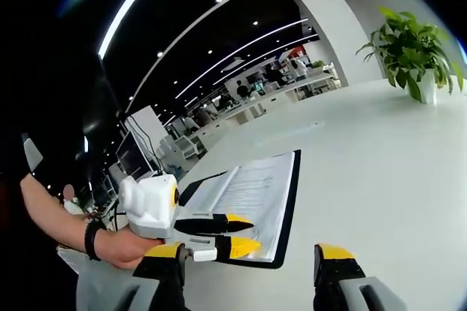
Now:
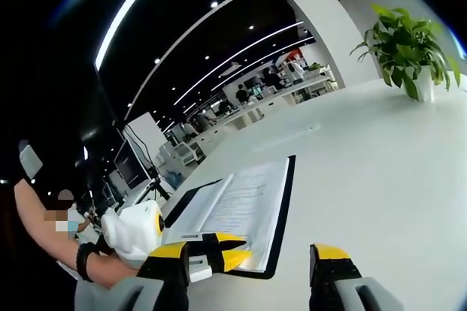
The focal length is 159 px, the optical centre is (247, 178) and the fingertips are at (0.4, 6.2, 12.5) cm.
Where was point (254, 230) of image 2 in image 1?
[262, 221]
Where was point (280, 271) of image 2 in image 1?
[288, 262]
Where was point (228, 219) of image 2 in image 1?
[234, 210]
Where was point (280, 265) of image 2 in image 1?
[287, 257]
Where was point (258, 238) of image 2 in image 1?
[265, 229]
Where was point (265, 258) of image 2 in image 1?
[273, 249]
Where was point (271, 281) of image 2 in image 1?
[279, 271]
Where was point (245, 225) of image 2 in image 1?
[252, 216]
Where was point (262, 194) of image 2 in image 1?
[269, 186]
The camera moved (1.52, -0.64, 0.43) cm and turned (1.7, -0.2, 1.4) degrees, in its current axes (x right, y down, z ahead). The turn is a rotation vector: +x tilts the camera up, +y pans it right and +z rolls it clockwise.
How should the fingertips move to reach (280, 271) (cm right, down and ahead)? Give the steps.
Same point in image 1: (288, 262)
Lens distortion: too large to triangulate
Estimated depth ≈ 17.7 cm
Right of the camera ≈ 4.3 cm
Down from the camera ≈ 12.1 cm
From the fingertips = (right, down, depth) - fingertips = (4.3, 12.1, 17.7) - (0.4, 6.2, 12.5) = (3.9, 5.9, 5.2) cm
Between the fingers? no
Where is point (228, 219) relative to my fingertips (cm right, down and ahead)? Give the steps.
Same point in image 1: (234, 210)
Lens distortion: small
Without the rotation = (234, 210) rotated by (-1.7, 0.2, -1.4) degrees = (235, 215)
Disparity in x = 235 - 228 = 7 px, too small to triangulate
Estimated depth ≈ 31.5 cm
Right of the camera ≈ -3.8 cm
Down from the camera ≈ 8.5 cm
From the fingertips = (right, down, depth) - fingertips = (-3.8, 8.5, 31.5) - (0.4, 6.2, 12.5) = (-4.2, 2.3, 19.0) cm
Between the fingers? no
